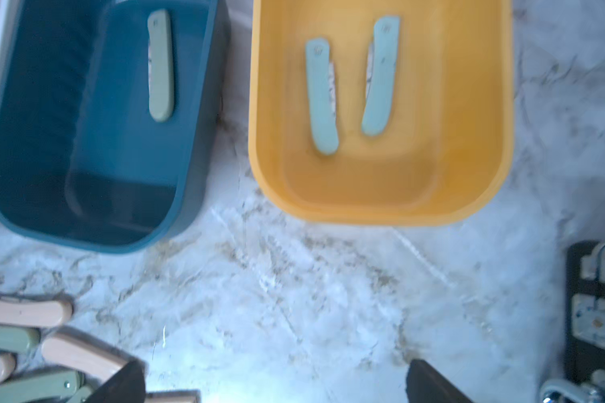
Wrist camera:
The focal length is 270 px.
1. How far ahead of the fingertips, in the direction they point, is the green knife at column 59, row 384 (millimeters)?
94 millimeters
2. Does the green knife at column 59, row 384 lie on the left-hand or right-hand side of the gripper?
Left
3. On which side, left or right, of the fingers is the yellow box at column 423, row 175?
Right
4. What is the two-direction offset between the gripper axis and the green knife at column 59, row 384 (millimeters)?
Left: 199 millimeters, then down: 146 millimeters
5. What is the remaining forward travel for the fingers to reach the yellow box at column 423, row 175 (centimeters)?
15.8 centimeters
